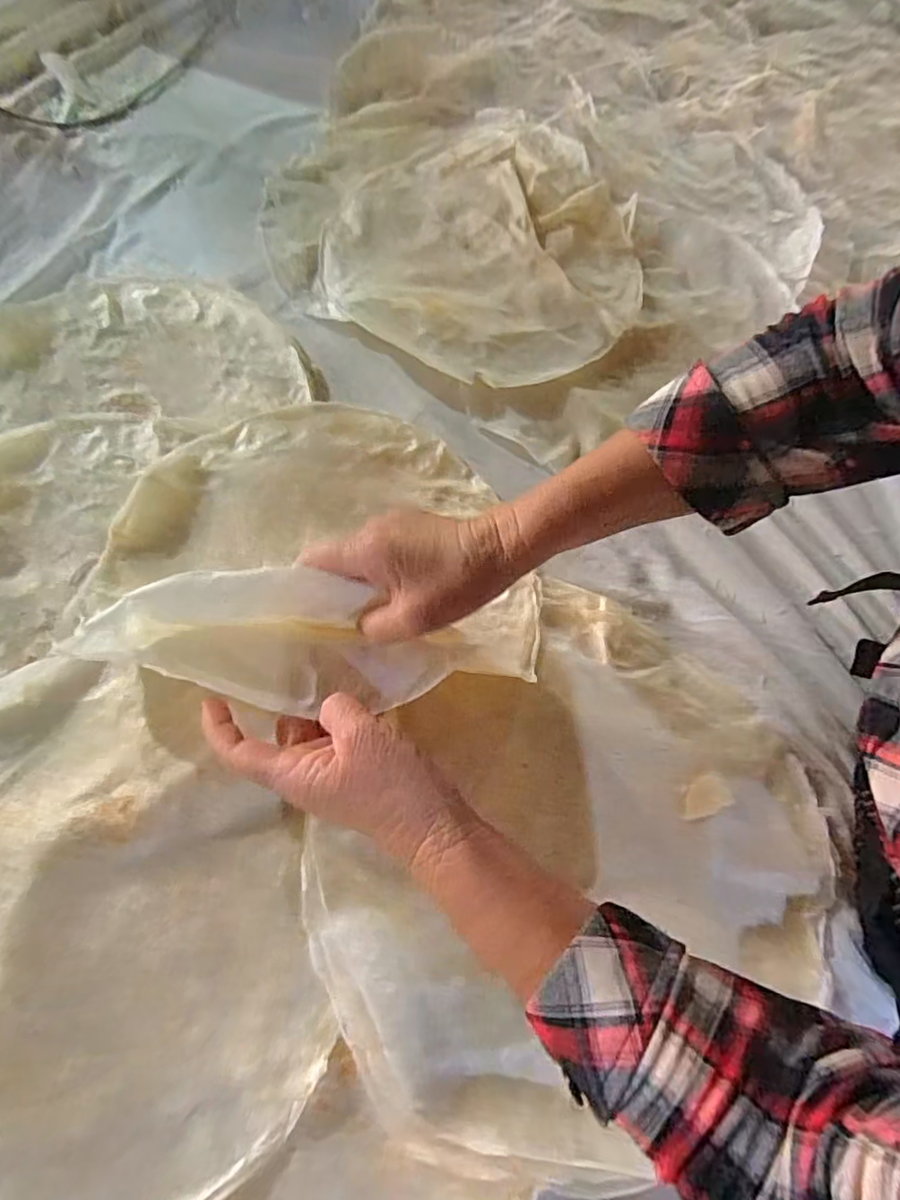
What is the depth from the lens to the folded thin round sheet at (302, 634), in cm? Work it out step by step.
Opposite edges: (66, 640), (535, 668)
Actual span across the view ≈ 27.6 cm
Span in the image = √((535 - 66)² + (668 - 640)²) = 470 px
Focal length ≈ 570 px
Depth = focal length · actual span / span in the image = 570 · 27.6 / 470 = 33.5 cm
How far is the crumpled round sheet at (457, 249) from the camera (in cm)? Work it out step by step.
Opposite edges: (317, 267), (642, 267)
Actual span across the view ≈ 33.4 cm
Span in the image = 642 - 317 = 325 px
Depth = focal length · actual span / span in the image = 570 · 33.4 / 325 = 58.6 cm
